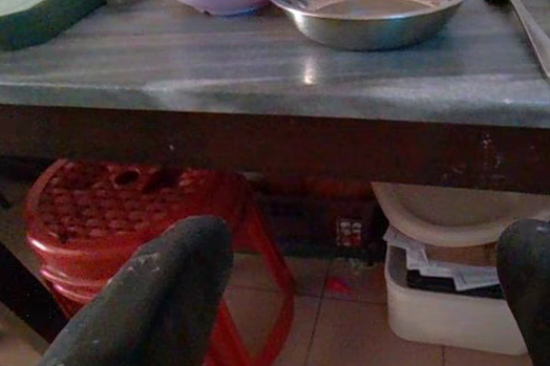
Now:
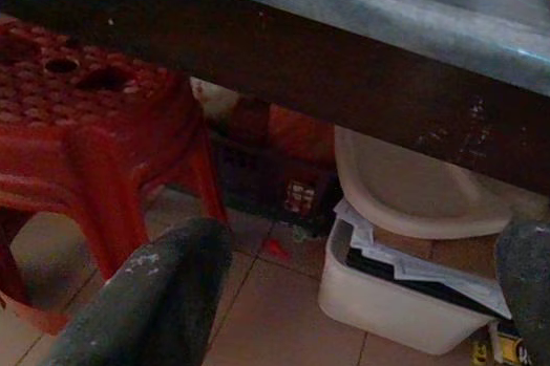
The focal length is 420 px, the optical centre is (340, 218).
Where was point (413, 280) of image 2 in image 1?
[475, 288]
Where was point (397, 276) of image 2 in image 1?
[458, 287]
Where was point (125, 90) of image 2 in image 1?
[181, 183]
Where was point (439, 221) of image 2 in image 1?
[485, 226]
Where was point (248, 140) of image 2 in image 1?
[289, 191]
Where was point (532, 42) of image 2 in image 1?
[515, 89]
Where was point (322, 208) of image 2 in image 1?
[371, 236]
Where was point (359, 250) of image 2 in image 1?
[416, 270]
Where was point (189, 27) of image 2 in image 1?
[236, 142]
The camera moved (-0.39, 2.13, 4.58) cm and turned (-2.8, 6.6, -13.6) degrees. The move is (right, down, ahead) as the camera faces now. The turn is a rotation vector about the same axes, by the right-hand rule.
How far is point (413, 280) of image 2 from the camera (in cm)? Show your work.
In image 1: (475, 288)
Lens distortion: small
Corrected for the turn = (475, 288) rotated by (2.8, -6.6, 13.6) degrees = (406, 289)
Shift in y = 289 - 280 = 9 px, too small to triangulate
Depth ≈ 68.7 cm
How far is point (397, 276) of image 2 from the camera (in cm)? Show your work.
In image 1: (458, 287)
Lens distortion: small
Corrected for the turn = (458, 287) rotated by (2.8, -6.6, 13.6) degrees = (391, 284)
Shift in y = 284 - 276 = 8 px, too small to triangulate
Depth ≈ 66.5 cm
